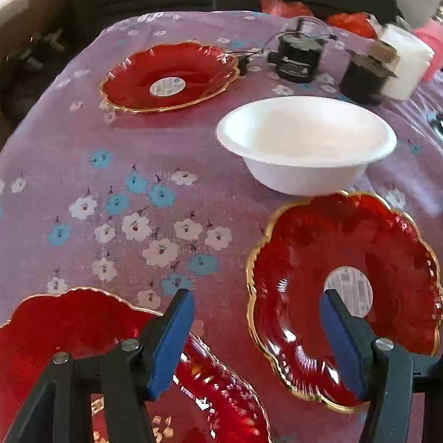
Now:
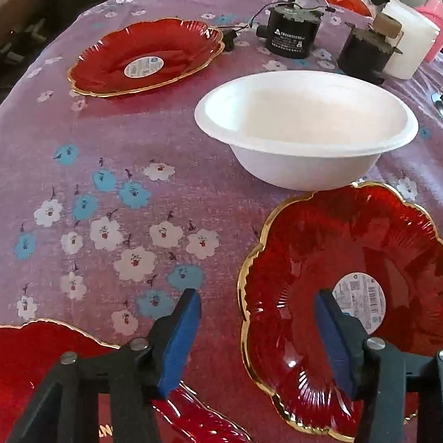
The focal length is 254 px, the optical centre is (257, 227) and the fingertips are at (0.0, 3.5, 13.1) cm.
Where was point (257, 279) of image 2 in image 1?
[262, 268]
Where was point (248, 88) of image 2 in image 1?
[259, 111]
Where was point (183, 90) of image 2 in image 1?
[204, 110]
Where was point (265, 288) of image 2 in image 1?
[269, 275]
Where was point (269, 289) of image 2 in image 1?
[272, 277]
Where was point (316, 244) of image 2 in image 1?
[313, 242]
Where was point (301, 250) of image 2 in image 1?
[299, 246]
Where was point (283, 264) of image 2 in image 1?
[284, 256]
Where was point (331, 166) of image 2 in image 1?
[324, 175]
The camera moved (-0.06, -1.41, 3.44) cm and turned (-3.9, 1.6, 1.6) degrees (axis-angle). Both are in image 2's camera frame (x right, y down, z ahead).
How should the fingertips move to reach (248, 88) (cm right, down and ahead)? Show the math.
In image 1: (259, 111)
Lens distortion: too large to triangulate
Depth by eye ~ 15.7 cm
Right of the camera ~ -0.7 cm
Down from the camera ~ -9.7 cm
Offset = (right, down, depth) - fingertips = (-0.7, -9.7, 15.7) - (0.0, 3.5, 13.1) = (-0.7, -13.2, 2.6) cm
Would closing now pinch that exact spot? no
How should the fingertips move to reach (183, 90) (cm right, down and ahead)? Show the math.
In image 1: (204, 110)
Lens distortion: too large to triangulate
Depth by eye ~ 19.9 cm
Right of the camera ~ -6.7 cm
Down from the camera ~ -12.5 cm
Offset = (right, down, depth) - fingertips = (-6.7, -12.5, 19.9) - (0.0, 3.5, 13.1) = (-6.7, -16.0, 6.8) cm
Would closing now pinch that exact spot? no
